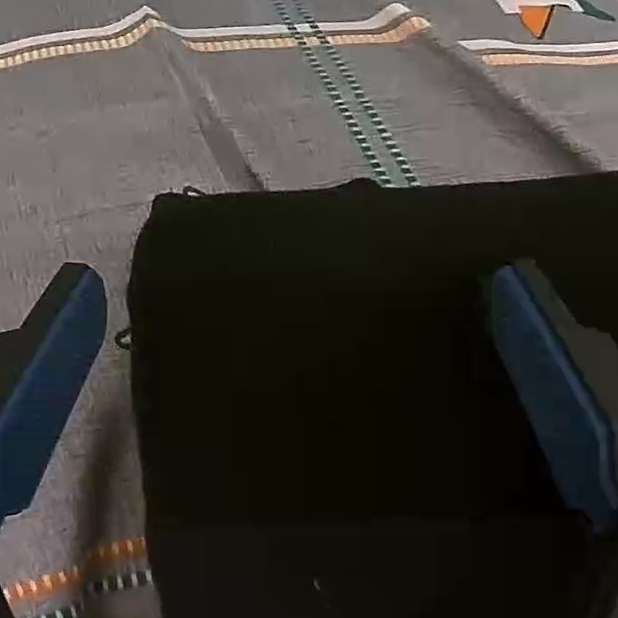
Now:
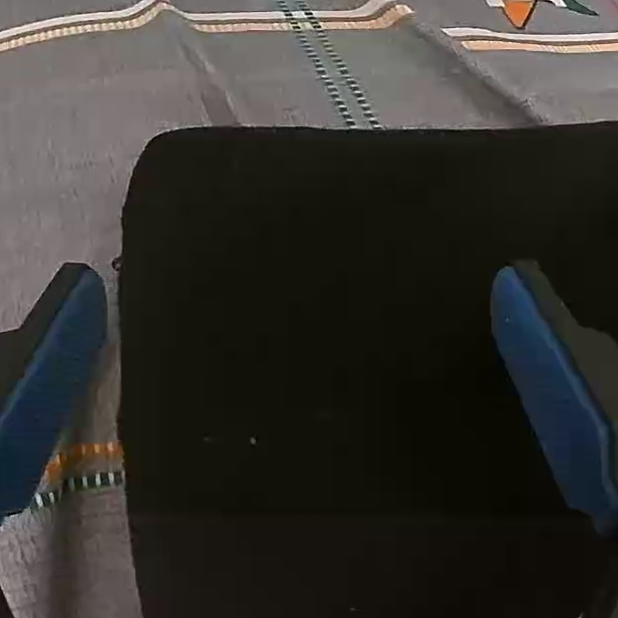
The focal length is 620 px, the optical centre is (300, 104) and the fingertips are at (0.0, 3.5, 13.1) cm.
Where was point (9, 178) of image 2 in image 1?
out of view
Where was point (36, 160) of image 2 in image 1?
[17, 210]
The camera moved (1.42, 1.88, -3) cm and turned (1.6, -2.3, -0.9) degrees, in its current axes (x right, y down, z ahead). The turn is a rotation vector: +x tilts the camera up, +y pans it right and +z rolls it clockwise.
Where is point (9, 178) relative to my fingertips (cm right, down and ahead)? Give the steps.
Match in image 1: out of view, so can't triangulate
Depth by eye ≈ 21.7 cm
Right of the camera ≈ -11.1 cm
Down from the camera ≈ 2.8 cm
Offset = (right, down, depth) − fingertips = (-11.1, 2.8, 21.7) − (0.0, 3.5, 13.1) = (-11.1, -0.7, 8.6) cm
Between the fingers? no
